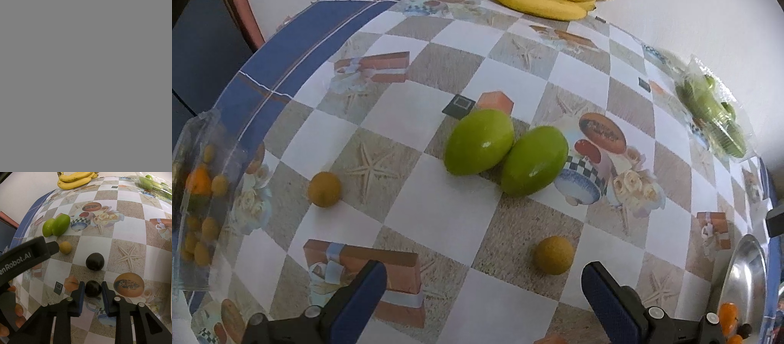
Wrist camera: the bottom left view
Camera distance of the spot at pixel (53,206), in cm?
Looks like 26.5cm.
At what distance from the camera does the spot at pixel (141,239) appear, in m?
Its depth is about 0.122m.
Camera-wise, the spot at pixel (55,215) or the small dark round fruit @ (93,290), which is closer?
I'd say the small dark round fruit @ (93,290).
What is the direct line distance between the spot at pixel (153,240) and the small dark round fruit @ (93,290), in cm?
About 14.4cm, straight-line.
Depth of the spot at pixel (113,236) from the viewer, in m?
The camera is 0.143m from the spot at pixel (113,236).
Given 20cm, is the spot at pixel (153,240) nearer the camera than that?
Yes
